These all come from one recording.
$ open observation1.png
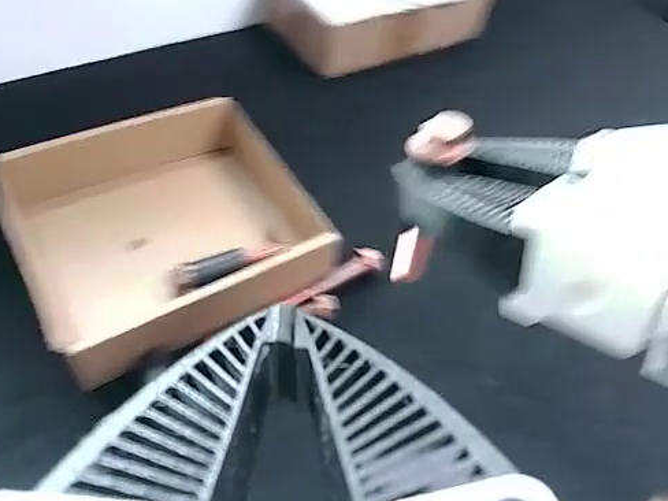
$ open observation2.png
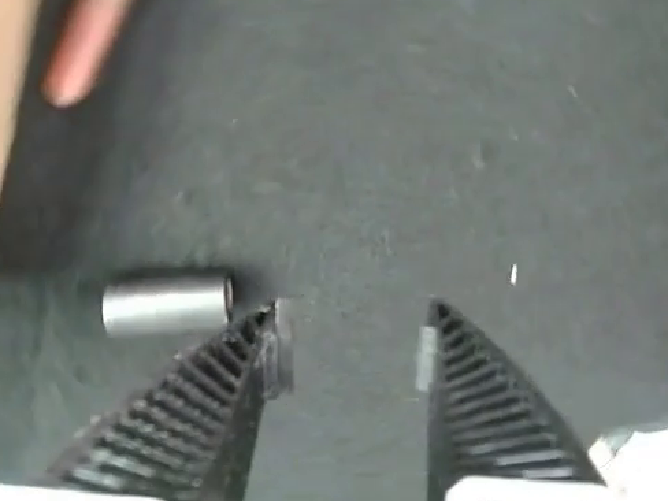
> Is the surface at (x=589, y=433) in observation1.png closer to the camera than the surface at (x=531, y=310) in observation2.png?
no
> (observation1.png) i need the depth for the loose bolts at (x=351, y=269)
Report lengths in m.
0.383 m
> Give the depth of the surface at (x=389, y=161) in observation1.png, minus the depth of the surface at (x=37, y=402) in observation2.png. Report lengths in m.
0.252 m
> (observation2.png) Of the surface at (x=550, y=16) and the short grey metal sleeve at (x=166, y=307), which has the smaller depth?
the surface at (x=550, y=16)
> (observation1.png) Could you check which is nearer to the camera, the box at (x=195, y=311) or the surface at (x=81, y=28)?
the box at (x=195, y=311)
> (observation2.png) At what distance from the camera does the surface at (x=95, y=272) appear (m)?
0.194 m
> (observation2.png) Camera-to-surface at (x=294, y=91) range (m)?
0.167 m
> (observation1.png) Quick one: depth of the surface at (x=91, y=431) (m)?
0.307 m
